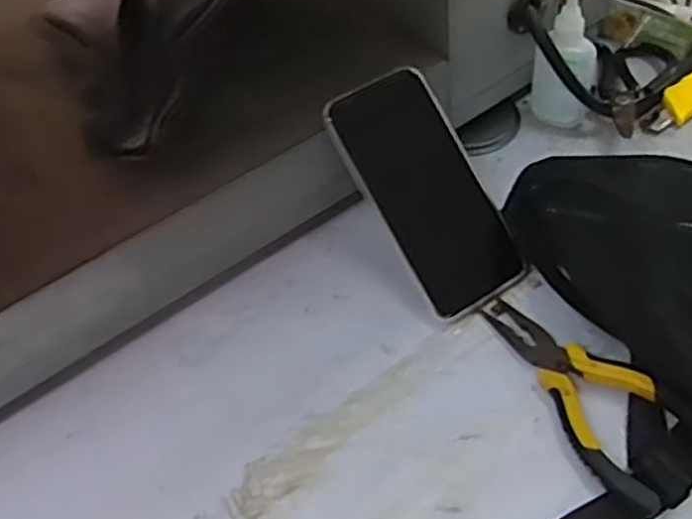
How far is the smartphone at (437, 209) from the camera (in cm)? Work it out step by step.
Opposite edges: (366, 84), (487, 303)
True span across the line of sight ≈ 16.8 cm
Apparent span = sqrt((487 - 366)^2 + (303 - 84)^2) = 250 px
Focal length ≈ 760 px
Distance from the camera = focal length * true span / apparent span = 760 * 16.8 / 250 = 51.1 cm
